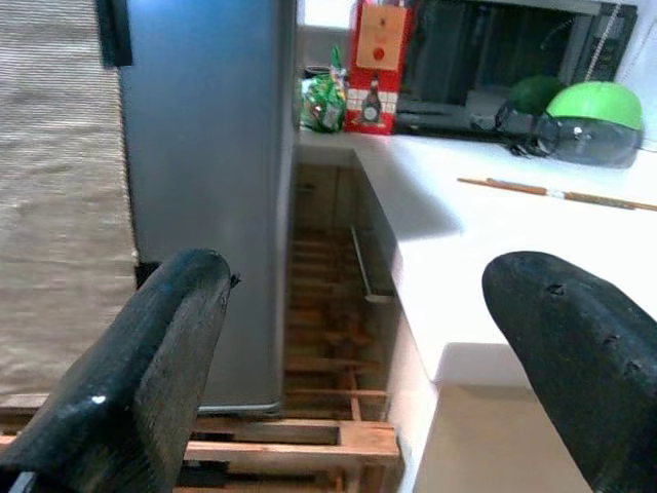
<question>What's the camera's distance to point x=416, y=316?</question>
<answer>Approx. 26.7 cm.</answer>
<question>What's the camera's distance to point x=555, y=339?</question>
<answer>Approx. 7.6 cm.</answer>
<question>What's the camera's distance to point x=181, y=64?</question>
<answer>Approx. 24.3 cm.</answer>
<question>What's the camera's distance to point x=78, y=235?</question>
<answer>Approx. 27.0 cm.</answer>
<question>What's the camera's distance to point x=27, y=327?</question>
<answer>Approx. 29.3 cm.</answer>
